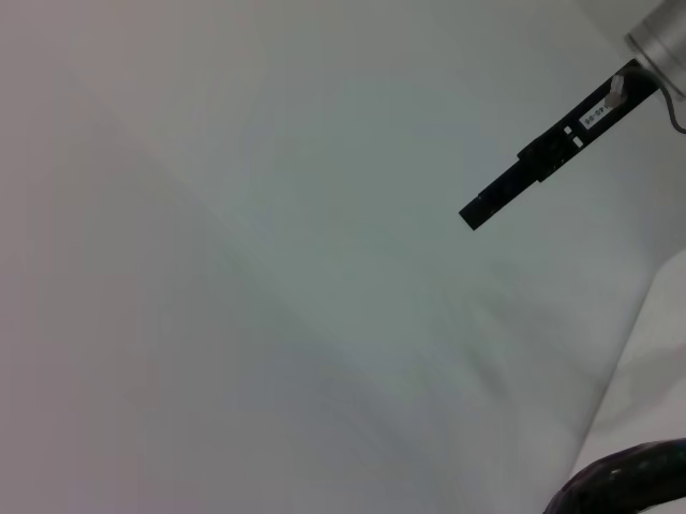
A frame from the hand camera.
Can you tell me whether the thin black strip or the surface at <629, 353> is closer to the camera? Reply in plain English. If it isn't there, say "missing".
Closer: the thin black strip
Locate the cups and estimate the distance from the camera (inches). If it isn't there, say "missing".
missing
